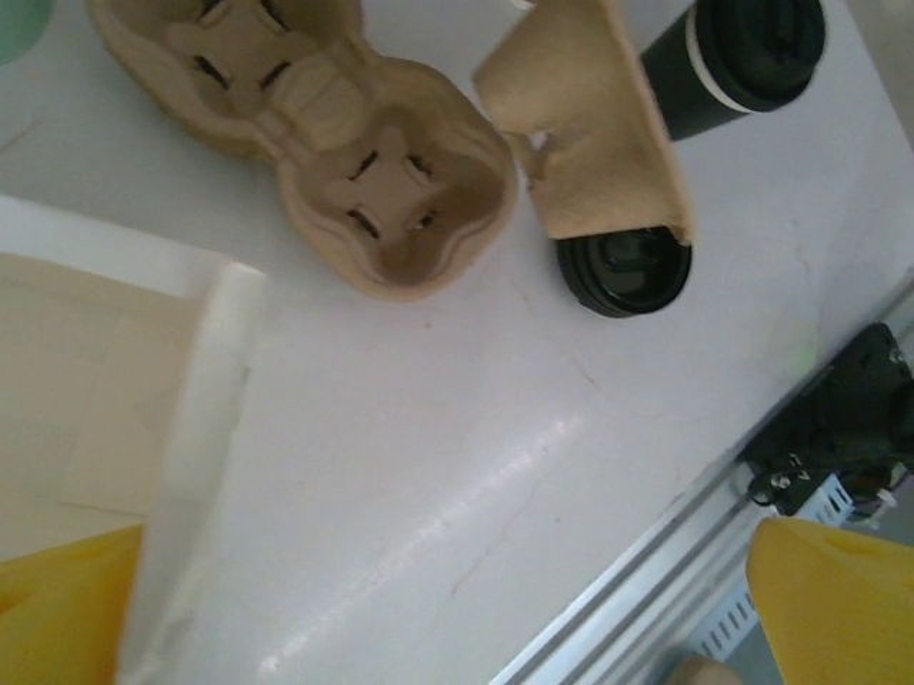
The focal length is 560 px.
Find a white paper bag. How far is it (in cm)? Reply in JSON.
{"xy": [129, 398], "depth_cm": 29.9}
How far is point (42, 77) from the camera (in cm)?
29.3
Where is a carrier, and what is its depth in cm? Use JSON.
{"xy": [594, 130], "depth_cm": 16.8}
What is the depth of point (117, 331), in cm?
29.8
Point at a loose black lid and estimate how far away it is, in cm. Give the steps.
Pixel: (623, 267)
Edge pixels: (566, 282), (689, 265)
Size in pixels = sqrt((689 - 566)**2 + (282 - 265)**2) = 124 px
Real size ~ 8.6 cm
Depth = focal length * real size / size in pixels = 560 * 8.6 / 124 = 38.8 cm
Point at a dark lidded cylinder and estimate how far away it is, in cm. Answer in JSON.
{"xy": [734, 57], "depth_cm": 31.2}
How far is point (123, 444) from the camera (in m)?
0.297
